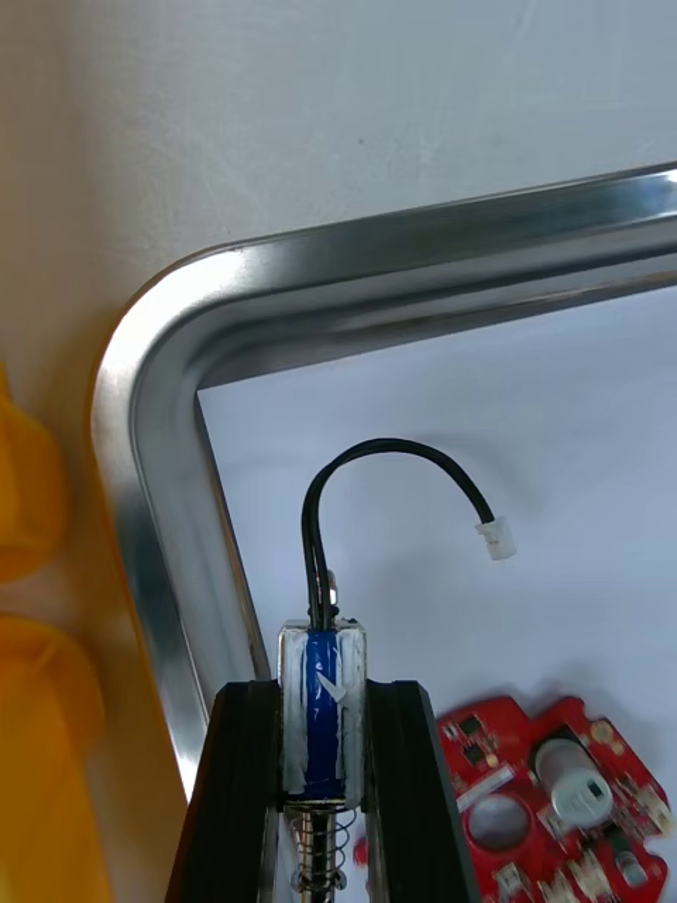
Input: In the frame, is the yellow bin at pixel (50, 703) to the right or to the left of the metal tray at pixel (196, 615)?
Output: left
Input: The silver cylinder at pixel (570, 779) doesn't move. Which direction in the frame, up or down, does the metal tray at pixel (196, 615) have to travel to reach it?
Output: down
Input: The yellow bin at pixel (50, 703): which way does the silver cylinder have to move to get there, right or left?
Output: left
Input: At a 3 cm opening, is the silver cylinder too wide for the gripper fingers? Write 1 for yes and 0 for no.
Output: 0
